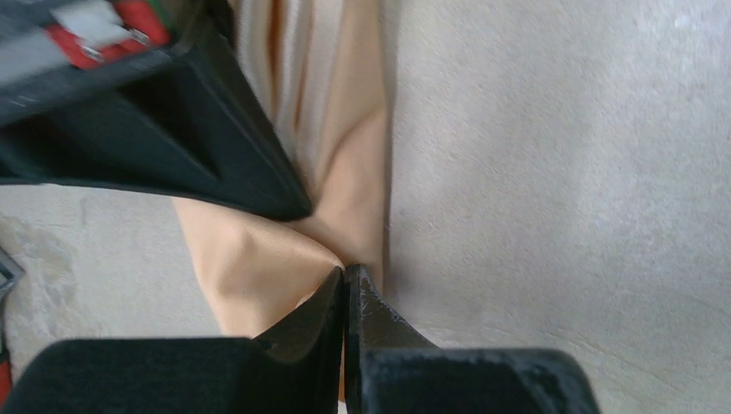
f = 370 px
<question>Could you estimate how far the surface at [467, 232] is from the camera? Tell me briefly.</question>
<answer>The camera sees the surface at [467, 232] at a depth of 14.4 centimeters.</answer>
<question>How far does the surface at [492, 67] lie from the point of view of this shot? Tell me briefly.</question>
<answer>In camera coordinates, the surface at [492, 67] has a depth of 12.7 centimeters.</answer>
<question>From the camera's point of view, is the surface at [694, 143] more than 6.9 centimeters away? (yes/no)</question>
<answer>Yes</answer>
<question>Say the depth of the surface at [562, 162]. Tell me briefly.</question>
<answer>Seen from the camera, the surface at [562, 162] lies at a depth of 12.8 centimeters.</answer>
